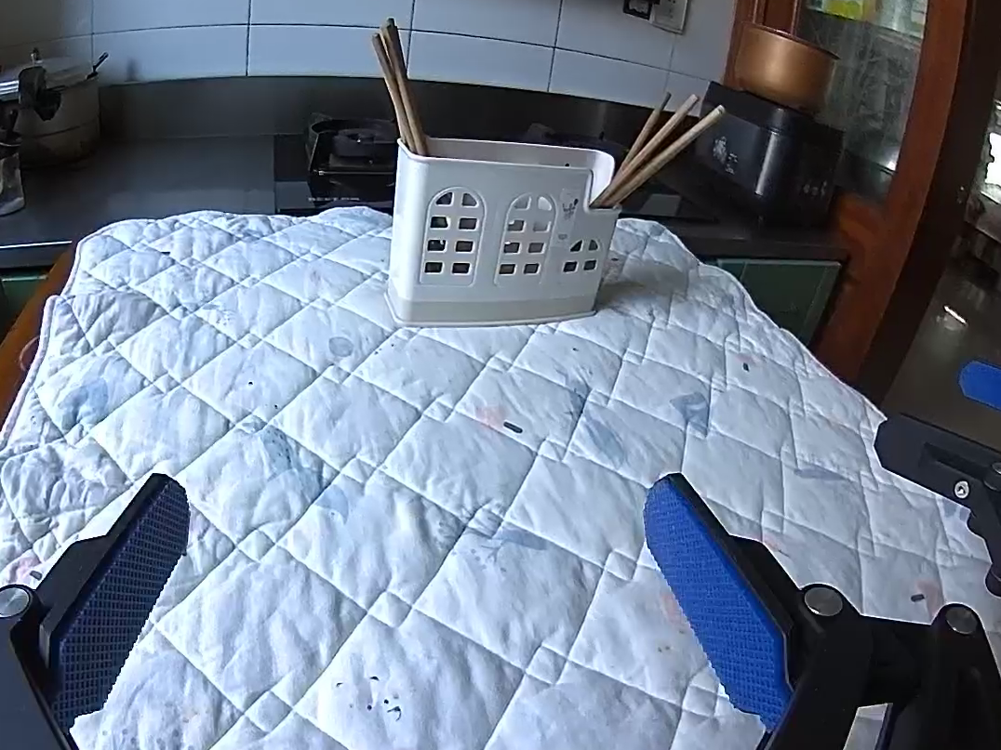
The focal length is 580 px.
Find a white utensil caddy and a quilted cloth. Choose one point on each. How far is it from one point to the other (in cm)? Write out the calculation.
White utensil caddy: at (500, 238), depth ≈ 44.9 cm
Quilted cloth: at (417, 678), depth ≈ 21.7 cm
Offset across the image ≈ 23.2 cm
Depth offset = 44.9 - 21.7 = 23.2 cm
Distance = sqrt(offset across the image^2 + depth offset^2) = sqrt(23.2^2 + 23.2^2) = 32.8 cm
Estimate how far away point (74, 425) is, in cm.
32.9
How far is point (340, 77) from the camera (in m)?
1.078
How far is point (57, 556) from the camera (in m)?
0.244
